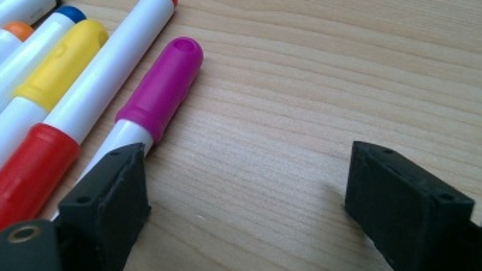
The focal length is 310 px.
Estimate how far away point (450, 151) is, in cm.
11.6
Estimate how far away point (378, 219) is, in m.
0.08
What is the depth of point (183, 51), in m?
0.12
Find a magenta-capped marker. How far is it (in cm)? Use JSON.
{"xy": [146, 113], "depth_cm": 10.8}
